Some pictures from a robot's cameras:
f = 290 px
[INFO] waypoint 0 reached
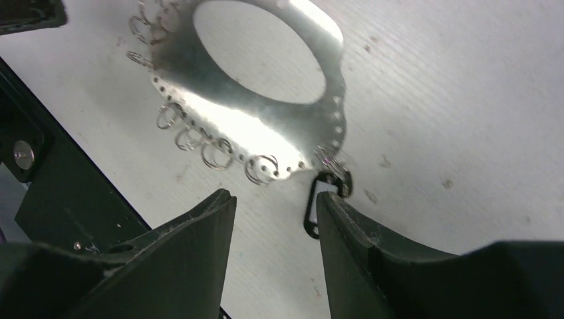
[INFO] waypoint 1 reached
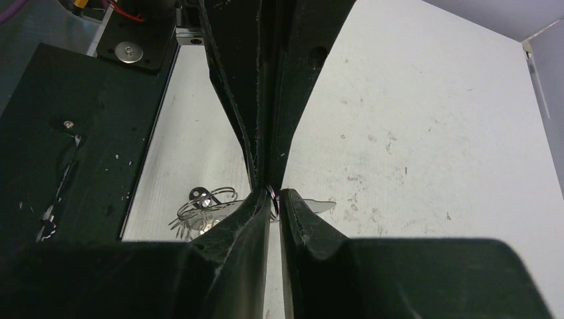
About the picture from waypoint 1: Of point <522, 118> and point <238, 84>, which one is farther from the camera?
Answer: Depth comparison of point <238, 84> and point <522, 118>: the farther is point <522, 118>.
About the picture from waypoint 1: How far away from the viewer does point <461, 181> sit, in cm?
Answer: Point <461, 181> has a depth from the camera of 46 cm.
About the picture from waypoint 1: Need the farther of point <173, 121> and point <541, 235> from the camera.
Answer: Of point <173, 121> and point <541, 235>, the camera is farther from point <541, 235>.
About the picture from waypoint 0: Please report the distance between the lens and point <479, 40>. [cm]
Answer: The camera's distance to point <479, 40> comes out to 16 cm.
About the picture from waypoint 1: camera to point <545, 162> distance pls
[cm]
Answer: Point <545, 162> has a depth from the camera of 54 cm.
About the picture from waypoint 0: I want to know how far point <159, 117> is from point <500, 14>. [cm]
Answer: Going straight from point <159, 117> to point <500, 14> covers 24 cm.
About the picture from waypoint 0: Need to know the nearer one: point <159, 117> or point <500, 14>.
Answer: For point <159, 117> versus point <500, 14>, closer to the camera is point <500, 14>.
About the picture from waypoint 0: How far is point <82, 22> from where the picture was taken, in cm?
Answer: The camera's distance to point <82, 22> comes out to 25 cm.
